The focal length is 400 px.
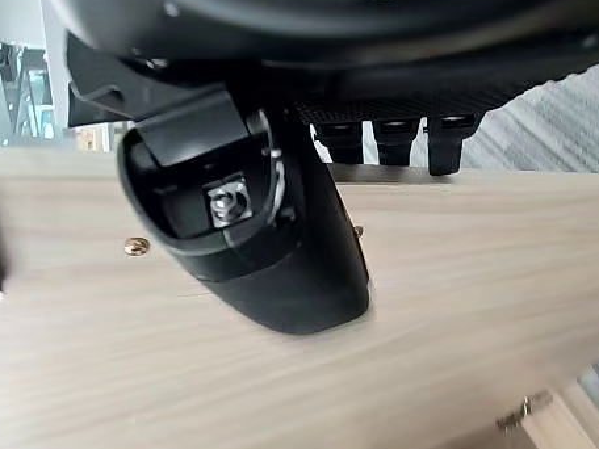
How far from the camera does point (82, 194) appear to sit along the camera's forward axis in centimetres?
10.3

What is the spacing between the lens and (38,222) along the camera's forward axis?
10.5cm

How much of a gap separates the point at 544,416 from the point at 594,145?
0.45 metres

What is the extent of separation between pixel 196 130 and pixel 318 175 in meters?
0.02

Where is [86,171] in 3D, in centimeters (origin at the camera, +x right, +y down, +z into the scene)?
(-5.0, -1.3, 10.1)

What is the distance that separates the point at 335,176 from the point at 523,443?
2.232 ft

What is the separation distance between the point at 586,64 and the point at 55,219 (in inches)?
4.59

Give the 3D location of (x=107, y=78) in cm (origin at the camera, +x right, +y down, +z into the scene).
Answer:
(-2.9, -2.3, 6.6)

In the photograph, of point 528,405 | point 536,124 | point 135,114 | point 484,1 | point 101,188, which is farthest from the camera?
point 536,124

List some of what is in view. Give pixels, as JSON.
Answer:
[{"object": "door panel", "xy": [318, 347]}]

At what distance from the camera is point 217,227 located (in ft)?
0.21

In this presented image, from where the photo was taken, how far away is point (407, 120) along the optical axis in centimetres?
8.7

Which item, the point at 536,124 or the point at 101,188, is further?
the point at 536,124

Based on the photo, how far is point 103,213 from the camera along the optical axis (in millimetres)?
106

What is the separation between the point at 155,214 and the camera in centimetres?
7.0

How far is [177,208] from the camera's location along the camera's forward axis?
0.225ft

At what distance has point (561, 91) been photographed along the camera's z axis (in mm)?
671

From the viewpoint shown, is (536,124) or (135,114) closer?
(135,114)
